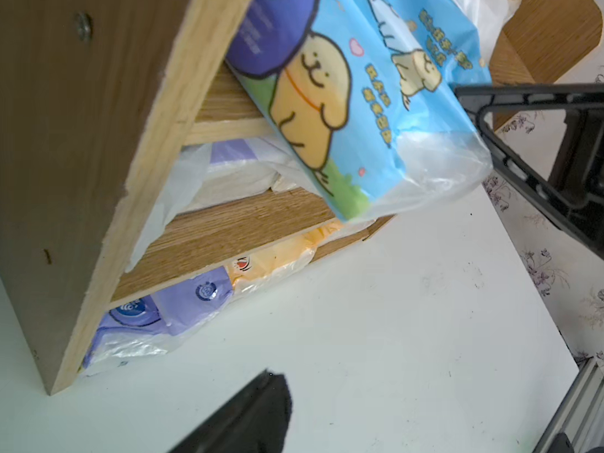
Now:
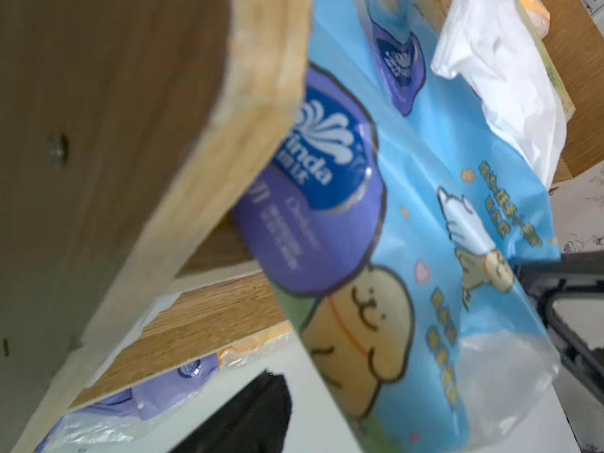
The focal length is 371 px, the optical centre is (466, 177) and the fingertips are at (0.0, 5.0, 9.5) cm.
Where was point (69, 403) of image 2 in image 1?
[111, 293]
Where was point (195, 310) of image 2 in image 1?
[206, 226]
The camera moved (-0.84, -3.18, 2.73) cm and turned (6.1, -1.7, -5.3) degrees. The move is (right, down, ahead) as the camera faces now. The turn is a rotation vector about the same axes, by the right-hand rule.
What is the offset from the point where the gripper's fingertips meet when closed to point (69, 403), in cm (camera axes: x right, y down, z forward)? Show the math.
In image 1: (111, 293)
Lens distortion: small
With the camera's turn undone = (111, 293) rotated by (-6.1, 1.7, 5.3) degrees = (109, 300)
Parallax in y = 300 − 403 = -103 px
Pixels from centre = 300 − 177 = 123 px
Depth = (focal length × move down − pixels from centre × move ahead) ÷ parallax = (371 × (-3.18) − 123 × 2.73) ÷ (-103) = (-1179.78 − 335.79) ÷ (-103) = -1515.57 ÷ (-103) = 14.7 cm
Right of the camera ≈ -15.9 cm
Down from the camera ≈ 8.4 cm
Offset = (right, down, depth) − fingertips = (-15.9, 8.4, 14.7) − (0.0, 5.0, 9.5) = (-15.9, 3.4, 5.2) cm
Would the fingertips close on that exact spot? no
